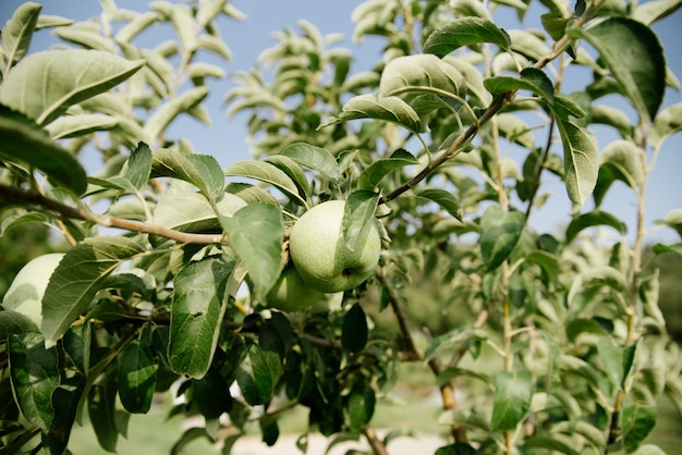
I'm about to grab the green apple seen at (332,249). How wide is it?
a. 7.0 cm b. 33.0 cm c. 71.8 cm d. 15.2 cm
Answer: a.
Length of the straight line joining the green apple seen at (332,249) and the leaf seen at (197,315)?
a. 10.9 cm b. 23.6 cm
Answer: a.
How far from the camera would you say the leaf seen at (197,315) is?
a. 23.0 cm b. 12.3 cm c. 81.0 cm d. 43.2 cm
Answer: d.
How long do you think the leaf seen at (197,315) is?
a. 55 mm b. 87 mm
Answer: b.
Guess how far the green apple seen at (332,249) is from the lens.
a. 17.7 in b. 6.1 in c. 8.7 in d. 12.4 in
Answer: a.
